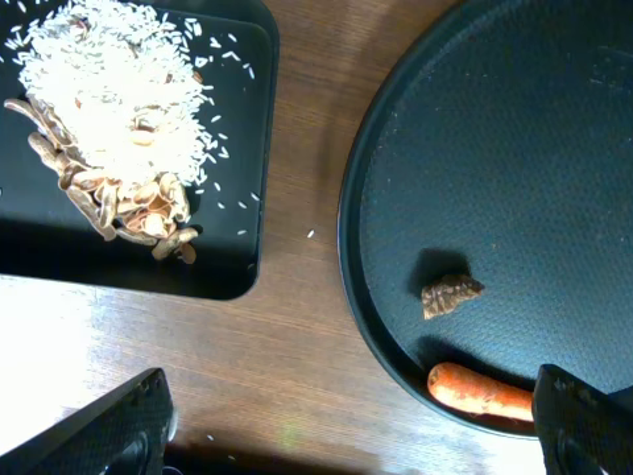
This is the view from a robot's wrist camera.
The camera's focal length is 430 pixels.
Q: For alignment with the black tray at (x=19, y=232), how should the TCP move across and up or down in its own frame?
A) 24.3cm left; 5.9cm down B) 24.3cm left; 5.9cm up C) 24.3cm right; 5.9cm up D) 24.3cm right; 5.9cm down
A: A)
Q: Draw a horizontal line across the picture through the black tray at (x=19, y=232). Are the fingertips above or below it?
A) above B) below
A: B)
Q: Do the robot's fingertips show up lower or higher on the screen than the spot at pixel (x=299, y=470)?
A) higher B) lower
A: A)
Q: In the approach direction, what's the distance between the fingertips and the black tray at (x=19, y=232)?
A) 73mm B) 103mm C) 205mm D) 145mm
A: C)
